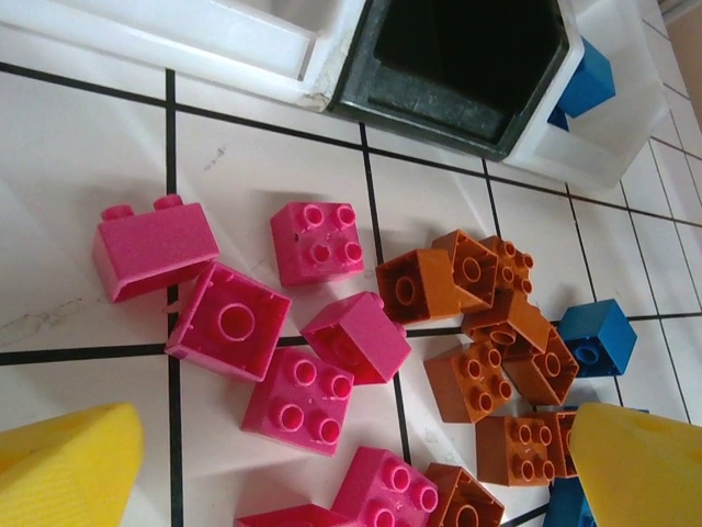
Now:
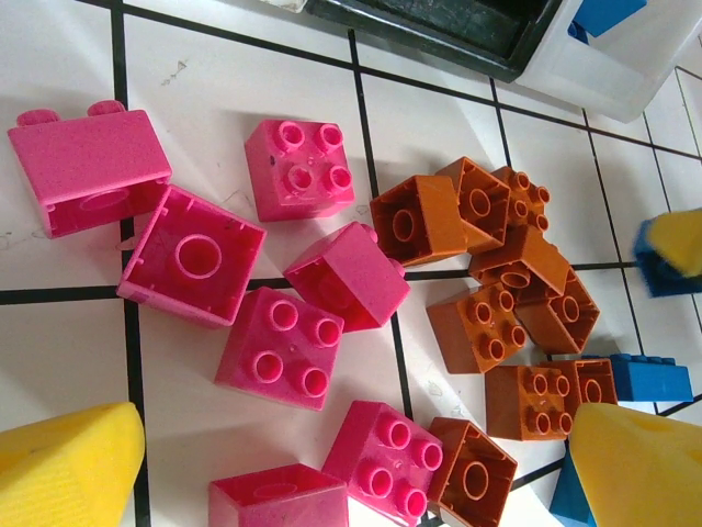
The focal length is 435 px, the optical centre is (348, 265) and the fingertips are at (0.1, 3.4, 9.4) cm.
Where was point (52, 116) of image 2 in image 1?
[128, 210]
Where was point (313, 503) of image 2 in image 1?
out of view
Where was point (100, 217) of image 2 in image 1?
[152, 286]
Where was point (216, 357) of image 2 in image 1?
[243, 407]
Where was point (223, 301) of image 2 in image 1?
[255, 360]
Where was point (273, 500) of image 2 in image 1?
out of view
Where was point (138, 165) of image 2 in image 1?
[194, 249]
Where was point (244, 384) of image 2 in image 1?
[270, 432]
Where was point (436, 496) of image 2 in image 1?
out of view
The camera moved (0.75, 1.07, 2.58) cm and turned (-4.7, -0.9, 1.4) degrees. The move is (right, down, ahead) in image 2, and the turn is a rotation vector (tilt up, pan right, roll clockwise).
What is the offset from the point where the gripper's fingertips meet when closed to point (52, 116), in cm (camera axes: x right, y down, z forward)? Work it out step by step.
Match in image 1: (128, 210)
Lens distortion: small
With the camera's turn undone = (128, 210) rotated by (4.7, 0.9, -1.4) degrees = (132, 179)
Parallax in x = 132 − 52 = 80 px
Pixels from centre = 132 − 348 = -216 px
Depth = (focal length × move right − pixels from centre × move ahead) ÷ parallax = (435 × 0.75 − (-216) × 2.58) ÷ 80 = (326.25 − (-557.28)) ÷ 80 = 883.53 ÷ 80 = 11.0 cm
Right of the camera = (x − centre x) × depth ÷ focal length = (52 − 348) × 11.0 ÷ 435 = -7.5 cm
Down from the camera = (y − centre y) × depth ÷ focal length = (116 − 265) × 11.0 ÷ 435 = -3.8 cm
From the fingertips = (right, down, depth) − fingertips = (-7.5, -3.8, 11.0) − (0.1, 3.4, 9.4) = (-7.6, -7.2, 1.6) cm
Is that point where the fingertips would close? no
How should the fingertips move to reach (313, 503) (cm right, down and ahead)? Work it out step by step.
Match in image 1: out of view, so can't triangulate
Estimated depth ≈ 11.7 cm
Right of the camera = (x − centre x) × depth ÷ focal length = (313 − 348) × 11.7 ÷ 435 = -0.9 cm
Down from the camera = (y − centre y) × depth ÷ focal length = (503 − 265) × 11.7 ÷ 435 = 6.4 cm
From the fingertips = (right, down, depth) − fingertips = (-0.9, 6.4, 11.7) − (0.1, 3.4, 9.4) = (-1.0, 3.0, 2.3) cm
Is that point where the fingertips would close? no
